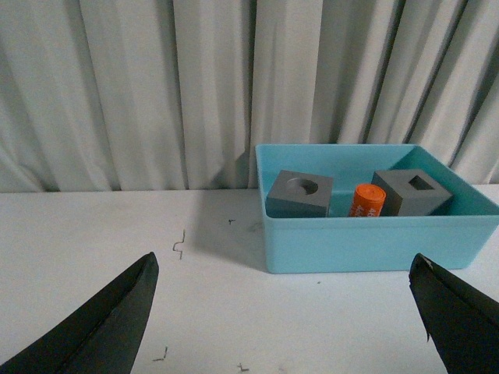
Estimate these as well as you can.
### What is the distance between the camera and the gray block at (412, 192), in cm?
Roughly 48.1 centimeters.

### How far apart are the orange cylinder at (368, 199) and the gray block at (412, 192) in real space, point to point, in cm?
9.3 centimeters

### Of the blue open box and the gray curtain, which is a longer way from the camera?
The gray curtain is farther.

